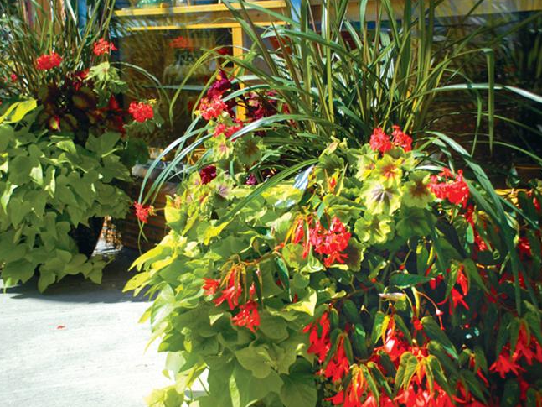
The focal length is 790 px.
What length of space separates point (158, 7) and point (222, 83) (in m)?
2.44

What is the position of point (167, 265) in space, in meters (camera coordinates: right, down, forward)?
(-0.35, 0.21, 2.68)

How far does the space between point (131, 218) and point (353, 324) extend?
3.10m

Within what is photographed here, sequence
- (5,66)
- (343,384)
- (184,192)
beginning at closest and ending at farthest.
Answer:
1. (343,384)
2. (184,192)
3. (5,66)

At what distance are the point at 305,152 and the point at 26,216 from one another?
6.45ft

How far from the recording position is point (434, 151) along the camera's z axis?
3.19 meters

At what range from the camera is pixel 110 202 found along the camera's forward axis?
4.42m

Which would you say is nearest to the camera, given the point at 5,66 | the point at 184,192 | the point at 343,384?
the point at 343,384

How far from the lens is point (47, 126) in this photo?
4.39 meters

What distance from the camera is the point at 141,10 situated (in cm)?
541

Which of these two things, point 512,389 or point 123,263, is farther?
point 123,263

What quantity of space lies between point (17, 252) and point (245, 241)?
2181 mm

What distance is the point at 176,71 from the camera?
17.5ft

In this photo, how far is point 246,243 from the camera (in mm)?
2556

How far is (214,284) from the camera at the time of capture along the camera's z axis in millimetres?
2396

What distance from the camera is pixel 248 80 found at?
3.39 m

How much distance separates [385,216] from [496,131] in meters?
1.07

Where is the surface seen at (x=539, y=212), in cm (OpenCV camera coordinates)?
(89, 3, 263)

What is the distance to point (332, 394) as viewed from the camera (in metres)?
2.65

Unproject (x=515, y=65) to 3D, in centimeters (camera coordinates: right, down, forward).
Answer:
(100, -56, 321)

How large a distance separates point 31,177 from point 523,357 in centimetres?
264

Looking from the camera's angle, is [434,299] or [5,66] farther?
[5,66]
